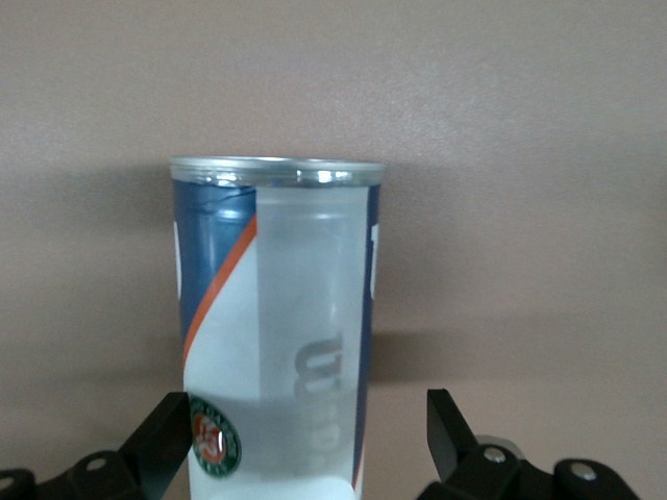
Query: How far does the can near column 276, row 313 lie from the point of view of this shot?
A: 321 mm B: 202 mm C: 127 mm
Result: C: 127 mm
Query: The surface at column 294, row 479 is it farther from camera than the surface at column 292, row 99?
A: Yes B: No
Result: B: No
Query: Report the depth value at the surface at column 534, row 224.
A: 190 mm B: 337 mm
Result: A: 190 mm
Query: Give me the range from the camera to the surface at column 567, row 84.
A: 81 mm B: 176 mm C: 385 mm
Result: B: 176 mm
Query: From the camera, how far is the surface at column 575, row 365?
A: 207 mm B: 97 mm C: 142 mm
Result: A: 207 mm
Query: Estimate, in the real 3D scene, the distance from the can near column 276, row 313 to the surface at column 292, row 99.
A: 100 mm B: 203 mm C: 413 mm D: 839 mm
Result: A: 100 mm
